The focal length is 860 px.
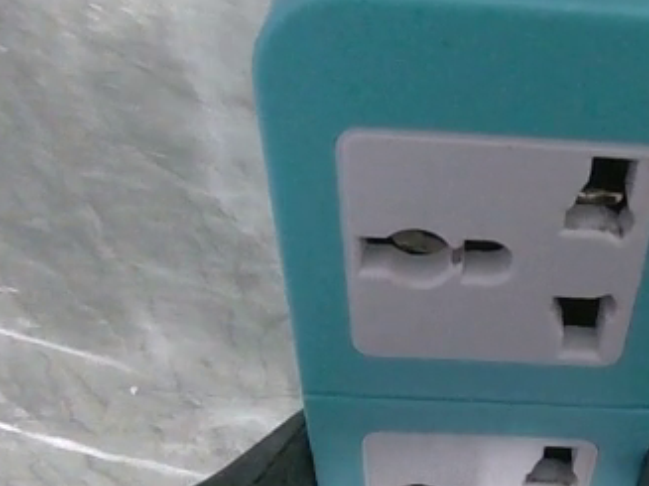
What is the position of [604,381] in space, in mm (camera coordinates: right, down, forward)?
(36, 18, 105)

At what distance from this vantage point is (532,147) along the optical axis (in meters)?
0.084

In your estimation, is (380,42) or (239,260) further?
(239,260)

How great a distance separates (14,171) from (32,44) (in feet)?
0.074

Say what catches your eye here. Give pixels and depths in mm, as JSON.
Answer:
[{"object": "teal power strip", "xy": [505, 84], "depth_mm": 81}]

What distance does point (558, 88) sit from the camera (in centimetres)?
8.0

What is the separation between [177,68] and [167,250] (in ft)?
0.111

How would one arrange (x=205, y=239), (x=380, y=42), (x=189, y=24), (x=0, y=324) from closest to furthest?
(x=380, y=42) < (x=189, y=24) < (x=205, y=239) < (x=0, y=324)

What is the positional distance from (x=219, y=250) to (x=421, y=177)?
62 mm

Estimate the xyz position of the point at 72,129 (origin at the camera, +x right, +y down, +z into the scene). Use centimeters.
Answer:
(-3.4, -1.5, 13.3)

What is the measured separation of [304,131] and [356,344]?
30 mm

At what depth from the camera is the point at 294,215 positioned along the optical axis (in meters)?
0.095

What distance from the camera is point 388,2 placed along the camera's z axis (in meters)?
0.078

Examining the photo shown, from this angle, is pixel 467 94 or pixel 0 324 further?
pixel 0 324

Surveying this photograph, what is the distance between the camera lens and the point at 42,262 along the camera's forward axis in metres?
0.151

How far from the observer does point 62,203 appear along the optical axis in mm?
142

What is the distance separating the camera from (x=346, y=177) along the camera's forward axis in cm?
9.0

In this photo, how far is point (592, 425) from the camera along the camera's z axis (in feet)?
0.365
